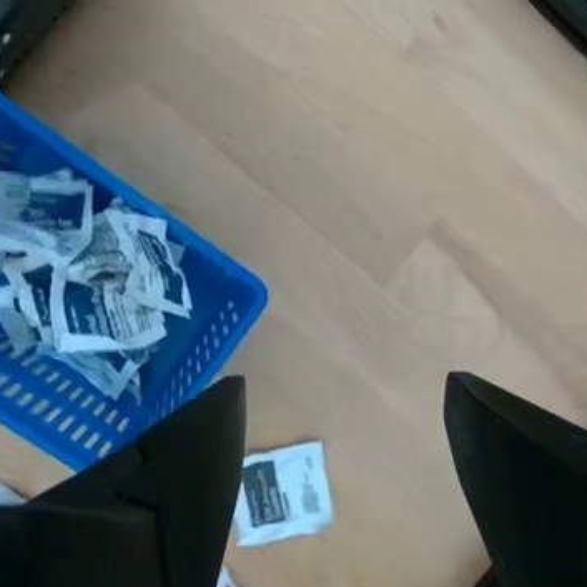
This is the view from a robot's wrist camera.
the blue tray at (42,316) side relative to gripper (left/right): left
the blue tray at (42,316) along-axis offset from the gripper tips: 12.2 cm
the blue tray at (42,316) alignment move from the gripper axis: 12.0 cm left, 3.2 cm down
